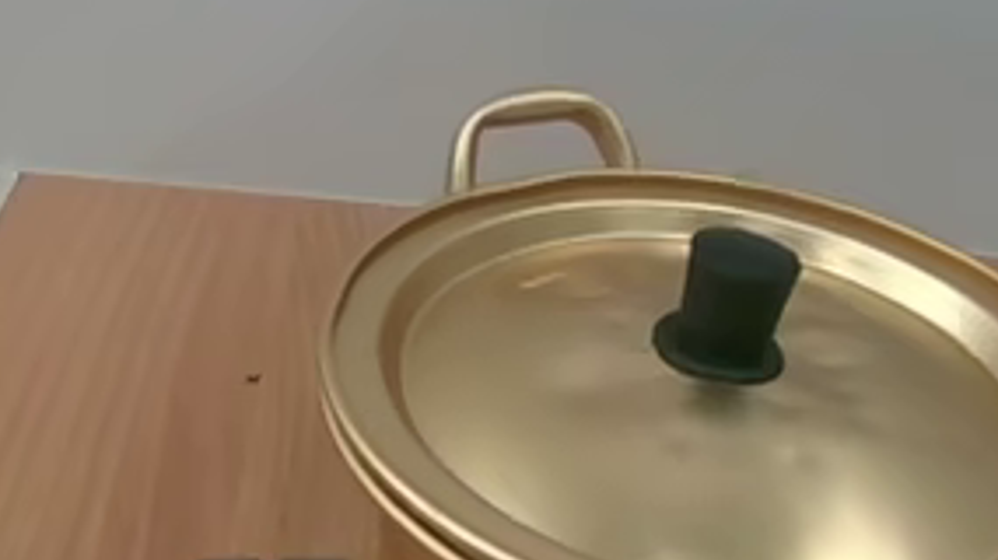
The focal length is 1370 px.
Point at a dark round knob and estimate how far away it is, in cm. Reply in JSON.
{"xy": [737, 292], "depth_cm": 27.0}
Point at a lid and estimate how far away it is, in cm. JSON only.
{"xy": [730, 414], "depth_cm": 26.9}
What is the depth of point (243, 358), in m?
0.408
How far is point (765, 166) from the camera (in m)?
0.486
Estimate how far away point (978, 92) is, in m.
0.468
